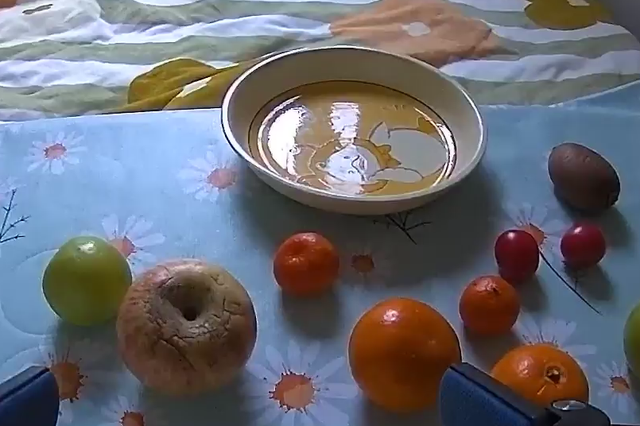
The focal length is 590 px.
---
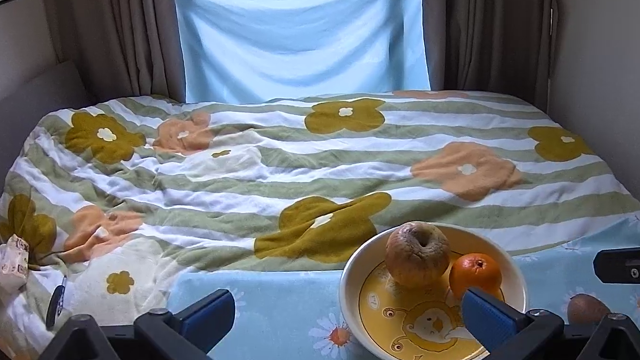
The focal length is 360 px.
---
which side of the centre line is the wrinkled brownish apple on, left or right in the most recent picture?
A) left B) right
B
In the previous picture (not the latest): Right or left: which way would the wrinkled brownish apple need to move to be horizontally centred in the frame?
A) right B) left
A
